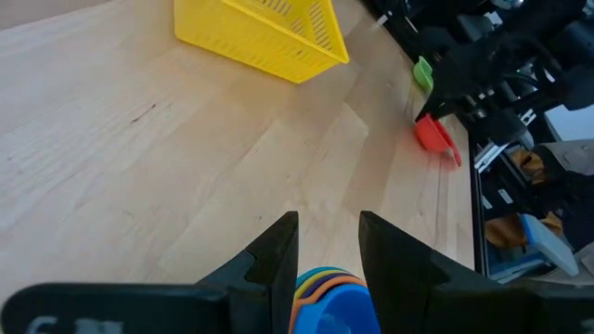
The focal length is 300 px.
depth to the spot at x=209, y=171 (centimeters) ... 20.9
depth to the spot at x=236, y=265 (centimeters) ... 6.6
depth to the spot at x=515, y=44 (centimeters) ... 34.3
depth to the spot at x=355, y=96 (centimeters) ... 38.9
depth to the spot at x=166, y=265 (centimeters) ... 16.6
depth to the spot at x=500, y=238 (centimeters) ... 119.0
